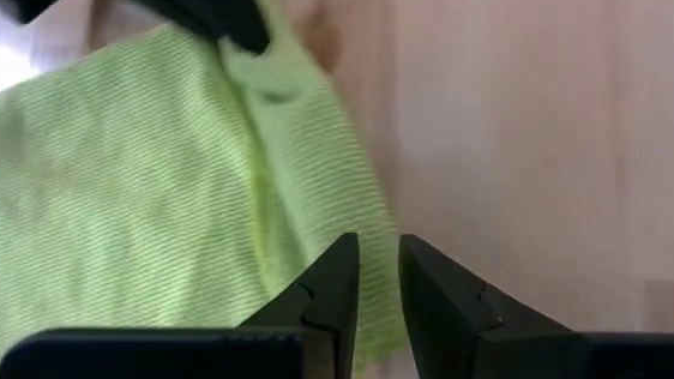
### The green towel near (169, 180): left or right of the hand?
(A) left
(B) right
(A) left

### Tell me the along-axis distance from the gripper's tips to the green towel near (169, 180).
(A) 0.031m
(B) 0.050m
(B) 0.050m

